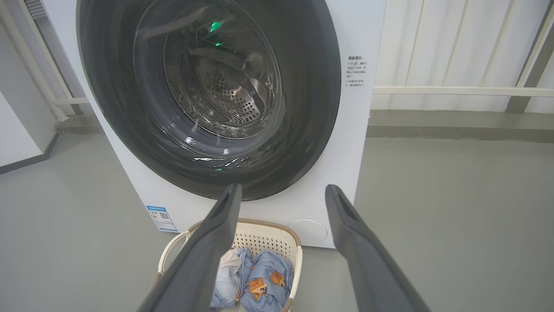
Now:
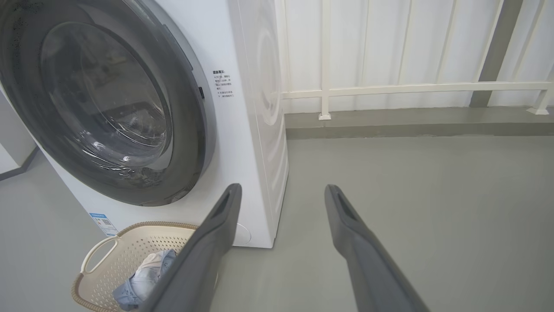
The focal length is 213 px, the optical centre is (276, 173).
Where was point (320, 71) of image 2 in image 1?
hidden
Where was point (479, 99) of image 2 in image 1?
[516, 105]
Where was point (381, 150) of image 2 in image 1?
[427, 151]
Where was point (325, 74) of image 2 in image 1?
hidden
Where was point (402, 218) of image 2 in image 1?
[468, 221]
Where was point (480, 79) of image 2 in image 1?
[525, 84]
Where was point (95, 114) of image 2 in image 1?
[176, 99]
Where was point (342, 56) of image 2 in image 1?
[387, 54]
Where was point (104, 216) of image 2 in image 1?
[163, 209]
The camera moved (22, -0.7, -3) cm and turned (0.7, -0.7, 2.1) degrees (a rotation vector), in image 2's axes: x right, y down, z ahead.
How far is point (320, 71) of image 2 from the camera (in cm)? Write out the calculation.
Match in image 1: hidden, so can't triangulate
Depth ≈ 118.8 cm
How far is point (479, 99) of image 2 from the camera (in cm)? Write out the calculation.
Match in image 1: (516, 105)
Lens distortion: too large to triangulate
Depth ≈ 118.5 cm
